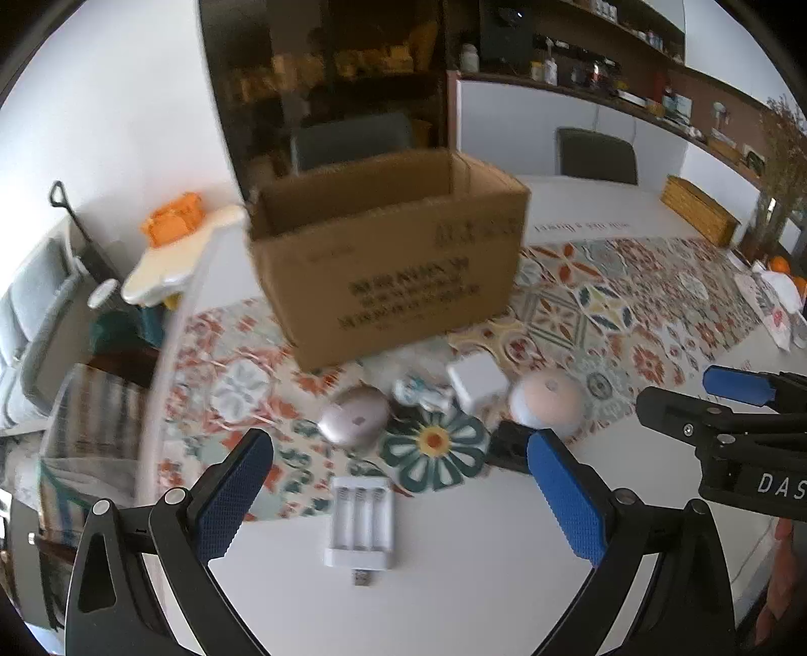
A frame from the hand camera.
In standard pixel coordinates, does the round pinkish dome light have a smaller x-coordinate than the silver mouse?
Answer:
no
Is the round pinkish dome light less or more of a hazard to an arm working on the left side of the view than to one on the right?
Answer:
less
